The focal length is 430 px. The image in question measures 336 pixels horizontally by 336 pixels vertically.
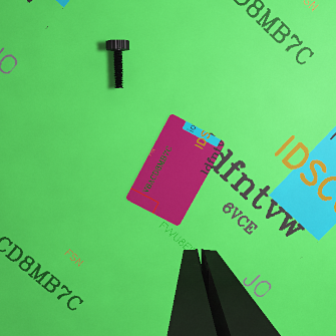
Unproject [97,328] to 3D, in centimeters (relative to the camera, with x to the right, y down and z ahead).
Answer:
(-6.6, 15.0, 40.2)

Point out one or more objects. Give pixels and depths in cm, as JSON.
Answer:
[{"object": "card", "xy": [175, 169], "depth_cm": 37.7}, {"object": "bolt", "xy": [118, 57], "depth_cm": 35.1}]

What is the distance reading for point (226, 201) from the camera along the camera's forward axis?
1.254 feet

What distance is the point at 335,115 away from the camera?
1.215ft

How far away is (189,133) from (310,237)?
14.5 cm

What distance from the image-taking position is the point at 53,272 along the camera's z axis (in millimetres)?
393

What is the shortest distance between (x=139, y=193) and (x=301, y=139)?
0.15 m

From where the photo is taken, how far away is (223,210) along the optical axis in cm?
38.4

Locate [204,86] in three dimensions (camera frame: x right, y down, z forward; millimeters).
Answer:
(31, -69, 367)

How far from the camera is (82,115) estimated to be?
0.37 meters

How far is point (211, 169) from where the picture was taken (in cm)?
37.8

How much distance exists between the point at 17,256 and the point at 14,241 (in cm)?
1.4

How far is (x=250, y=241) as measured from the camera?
15.28 inches

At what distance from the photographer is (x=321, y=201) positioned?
38.2 centimetres

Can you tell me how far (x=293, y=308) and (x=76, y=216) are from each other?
0.22m
